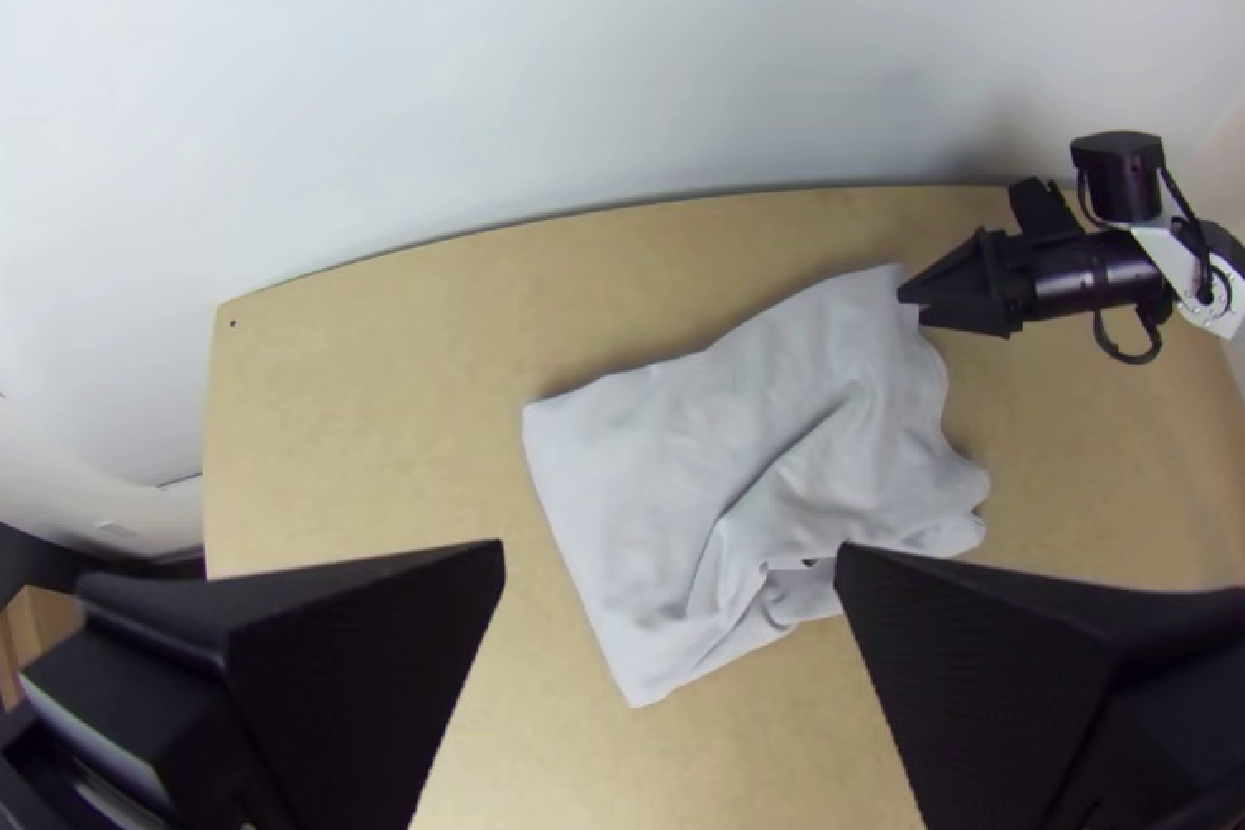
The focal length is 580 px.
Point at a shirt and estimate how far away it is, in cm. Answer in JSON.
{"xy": [739, 450], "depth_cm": 36.4}
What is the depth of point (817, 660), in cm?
35.0
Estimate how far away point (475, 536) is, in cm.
35.9
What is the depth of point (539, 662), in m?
0.332
